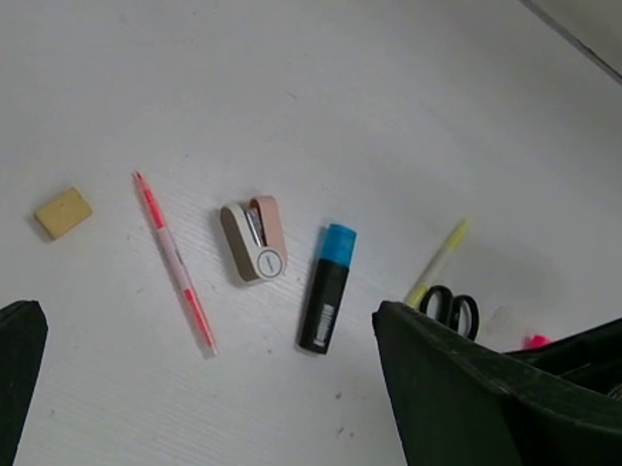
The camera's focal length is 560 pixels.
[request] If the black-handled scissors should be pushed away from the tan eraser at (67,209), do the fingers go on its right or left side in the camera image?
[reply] left
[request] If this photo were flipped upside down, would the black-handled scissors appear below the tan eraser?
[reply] no
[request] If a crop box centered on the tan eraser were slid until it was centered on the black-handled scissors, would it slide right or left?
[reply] right
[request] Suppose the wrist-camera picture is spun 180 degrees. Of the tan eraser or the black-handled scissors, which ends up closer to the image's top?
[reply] the black-handled scissors
